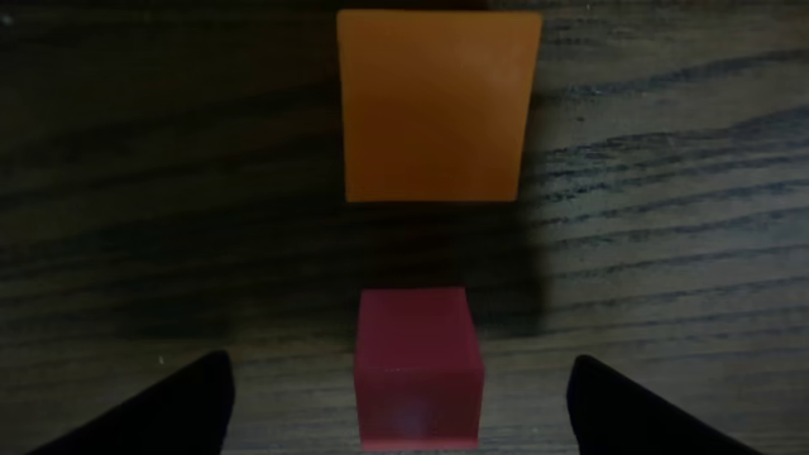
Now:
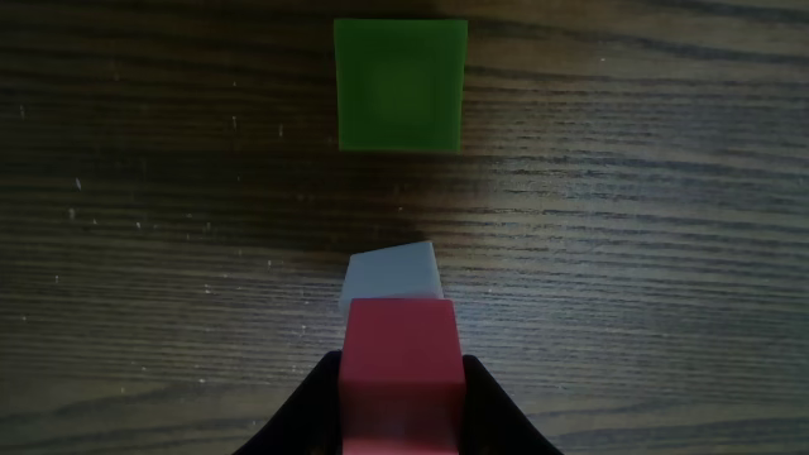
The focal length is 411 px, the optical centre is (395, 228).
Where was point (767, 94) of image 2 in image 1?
out of view
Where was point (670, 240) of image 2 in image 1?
out of view
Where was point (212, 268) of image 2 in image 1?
out of view
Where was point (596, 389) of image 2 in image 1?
out of view
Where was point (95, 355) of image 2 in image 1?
out of view
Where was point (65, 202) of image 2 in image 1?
out of view
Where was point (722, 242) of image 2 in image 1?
out of view
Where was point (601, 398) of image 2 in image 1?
out of view
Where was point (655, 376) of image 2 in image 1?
out of view
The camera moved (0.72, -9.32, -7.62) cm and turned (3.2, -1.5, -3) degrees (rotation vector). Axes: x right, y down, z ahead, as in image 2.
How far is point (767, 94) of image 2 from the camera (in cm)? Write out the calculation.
In image 1: out of view, so can't triangulate
Depth ≈ 10.5 cm
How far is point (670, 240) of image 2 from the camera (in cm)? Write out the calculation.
In image 1: out of view, so can't triangulate
Depth ≈ 12.3 cm
